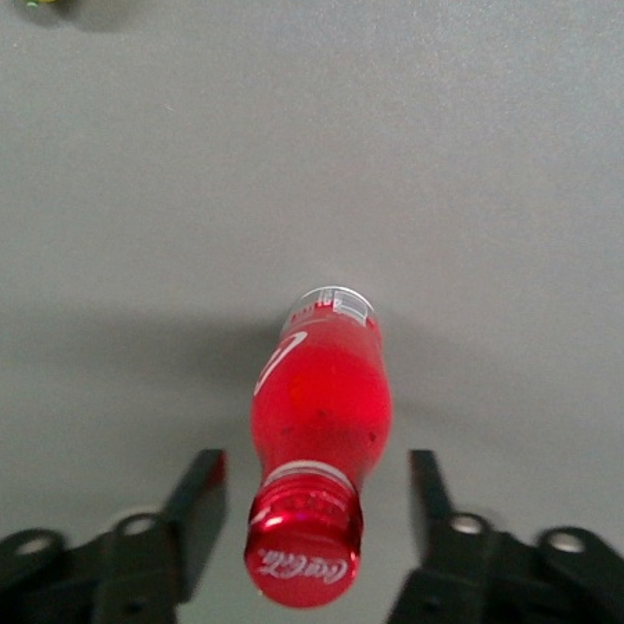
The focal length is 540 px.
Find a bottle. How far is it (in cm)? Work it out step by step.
Location: (323, 405)
Edge pixels: (255, 444), (382, 450)
Size in the image = sqrt((382 - 255)^2 + (450 - 444)^2) = 127 px
Physical size: about 3.8 cm
Depth = focal length * physical size / size in the image = 540 * 3.8 / 127 = 16.2 cm
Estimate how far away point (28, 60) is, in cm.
26.8
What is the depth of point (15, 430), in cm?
30.9
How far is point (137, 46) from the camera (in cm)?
26.7
